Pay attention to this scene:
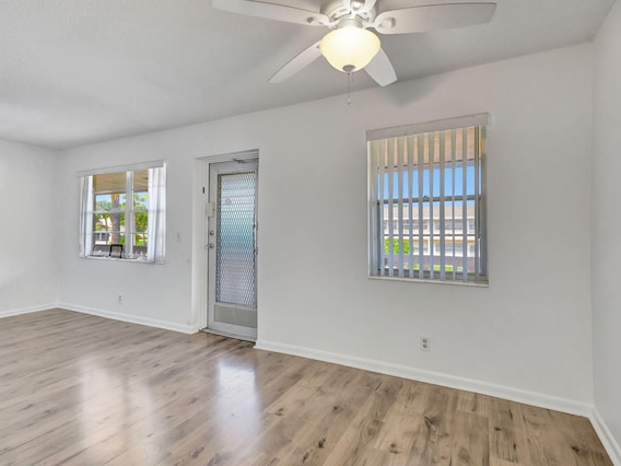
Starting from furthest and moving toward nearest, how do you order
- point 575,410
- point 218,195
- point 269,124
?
point 218,195
point 269,124
point 575,410

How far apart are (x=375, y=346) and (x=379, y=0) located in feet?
8.15

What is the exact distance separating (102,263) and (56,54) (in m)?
3.15

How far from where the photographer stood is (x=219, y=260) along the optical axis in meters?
4.03

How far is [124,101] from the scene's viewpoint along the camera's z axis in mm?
3217

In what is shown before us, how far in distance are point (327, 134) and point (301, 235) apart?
994mm

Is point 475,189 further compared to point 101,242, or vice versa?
point 101,242

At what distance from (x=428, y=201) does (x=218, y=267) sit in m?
2.60

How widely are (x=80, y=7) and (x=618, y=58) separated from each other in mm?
2953

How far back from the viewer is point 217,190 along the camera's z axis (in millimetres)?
4037

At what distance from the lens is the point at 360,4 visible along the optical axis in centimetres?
153

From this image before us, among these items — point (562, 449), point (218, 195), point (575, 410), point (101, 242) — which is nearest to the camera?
point (562, 449)

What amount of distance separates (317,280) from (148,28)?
2284 mm

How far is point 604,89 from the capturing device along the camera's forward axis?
1.93 meters

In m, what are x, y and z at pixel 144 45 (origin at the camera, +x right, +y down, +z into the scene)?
(-1.10, -1.25, 2.23)

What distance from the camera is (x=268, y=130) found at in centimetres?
342

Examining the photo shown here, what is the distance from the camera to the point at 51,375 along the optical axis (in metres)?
2.82

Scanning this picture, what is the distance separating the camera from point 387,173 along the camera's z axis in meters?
2.79

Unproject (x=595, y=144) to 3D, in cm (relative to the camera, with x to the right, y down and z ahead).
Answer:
(183, -57, 206)

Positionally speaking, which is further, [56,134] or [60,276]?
[60,276]

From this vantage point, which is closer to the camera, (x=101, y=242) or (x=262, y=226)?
(x=262, y=226)

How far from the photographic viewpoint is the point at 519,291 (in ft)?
7.64

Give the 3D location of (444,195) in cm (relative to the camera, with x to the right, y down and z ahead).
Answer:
(105, -30, 255)
